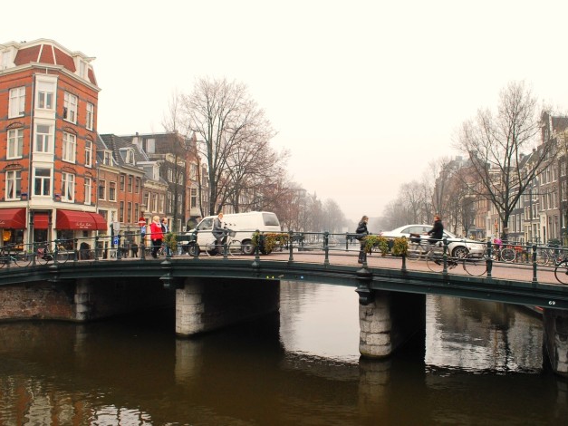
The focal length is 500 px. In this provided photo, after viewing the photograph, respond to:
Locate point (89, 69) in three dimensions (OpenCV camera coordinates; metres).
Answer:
(-15.77, -11.63, 40.45)

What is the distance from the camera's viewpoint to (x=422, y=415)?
11.6 meters

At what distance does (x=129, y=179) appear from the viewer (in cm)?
4860

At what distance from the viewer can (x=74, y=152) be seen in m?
37.4

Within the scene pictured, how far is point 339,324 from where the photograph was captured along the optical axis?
23.1m

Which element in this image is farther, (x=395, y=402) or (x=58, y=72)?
(x=58, y=72)

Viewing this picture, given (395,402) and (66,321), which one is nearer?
(395,402)

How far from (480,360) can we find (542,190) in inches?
1767

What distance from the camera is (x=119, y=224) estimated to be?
4209 cm

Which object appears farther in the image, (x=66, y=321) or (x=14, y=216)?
(x=14, y=216)

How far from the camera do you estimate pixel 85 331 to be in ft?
70.5

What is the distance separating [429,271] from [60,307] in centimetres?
1745

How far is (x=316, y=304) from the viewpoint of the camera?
29910 millimetres

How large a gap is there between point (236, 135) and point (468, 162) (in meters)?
26.3

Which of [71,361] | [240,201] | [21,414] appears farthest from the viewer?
[240,201]

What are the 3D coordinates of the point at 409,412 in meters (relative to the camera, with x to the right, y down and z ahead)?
(2.97, 4.75, 11.82)

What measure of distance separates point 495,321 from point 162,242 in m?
15.9

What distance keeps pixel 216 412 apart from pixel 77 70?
34079mm

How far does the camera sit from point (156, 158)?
2289 inches

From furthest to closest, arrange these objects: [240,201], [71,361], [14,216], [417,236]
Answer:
[240,201] > [14,216] > [417,236] > [71,361]

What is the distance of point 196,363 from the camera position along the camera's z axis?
54.2 feet

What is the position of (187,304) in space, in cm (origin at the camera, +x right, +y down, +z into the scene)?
(-393, 373, 2021)

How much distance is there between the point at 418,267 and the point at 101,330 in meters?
13.9
